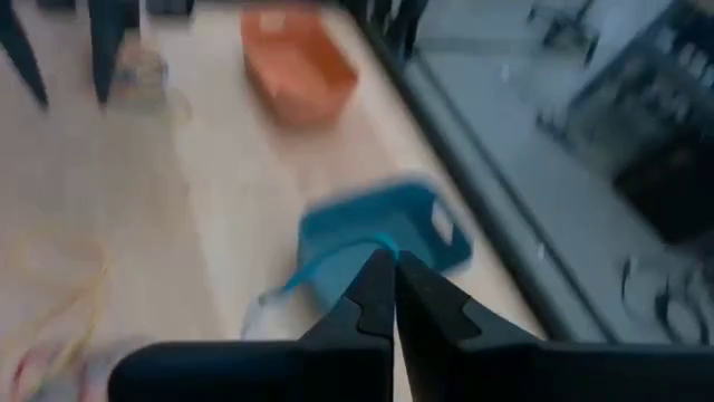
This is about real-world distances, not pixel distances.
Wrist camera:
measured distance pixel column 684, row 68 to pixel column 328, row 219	2.77 m
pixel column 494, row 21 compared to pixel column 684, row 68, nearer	Pixel column 684, row 68
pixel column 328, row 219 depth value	0.33 m
